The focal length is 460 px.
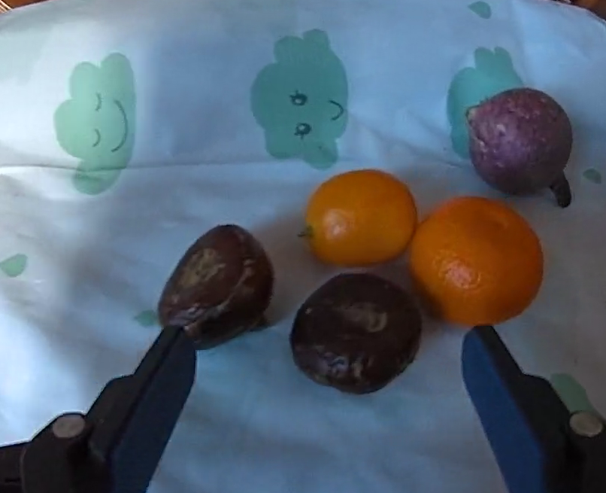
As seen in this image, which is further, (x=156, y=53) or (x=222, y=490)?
(x=156, y=53)

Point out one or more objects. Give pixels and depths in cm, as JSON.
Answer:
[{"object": "bigger orange", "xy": [477, 260], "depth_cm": 13.5}, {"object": "dull purple round fruit", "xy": [519, 139], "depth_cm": 17.0}]

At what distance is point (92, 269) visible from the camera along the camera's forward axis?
0.532 feet

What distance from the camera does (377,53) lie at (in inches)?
7.70

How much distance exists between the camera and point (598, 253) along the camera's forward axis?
178mm

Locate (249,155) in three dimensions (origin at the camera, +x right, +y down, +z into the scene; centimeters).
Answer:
(-2.5, -4.1, 20.4)

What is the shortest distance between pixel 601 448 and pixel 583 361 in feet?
0.31

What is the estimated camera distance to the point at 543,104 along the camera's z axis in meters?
0.17

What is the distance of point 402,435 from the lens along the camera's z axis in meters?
0.13

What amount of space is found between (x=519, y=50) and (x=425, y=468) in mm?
201

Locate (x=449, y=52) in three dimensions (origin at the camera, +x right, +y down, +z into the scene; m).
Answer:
(0.069, -0.092, 0.197)

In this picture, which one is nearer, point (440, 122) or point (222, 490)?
point (222, 490)

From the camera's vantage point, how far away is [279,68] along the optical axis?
7.64 inches

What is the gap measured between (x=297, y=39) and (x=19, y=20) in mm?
149

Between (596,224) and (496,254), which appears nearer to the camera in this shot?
(496,254)

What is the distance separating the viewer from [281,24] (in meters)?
0.19

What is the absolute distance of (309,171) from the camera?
7.87 inches
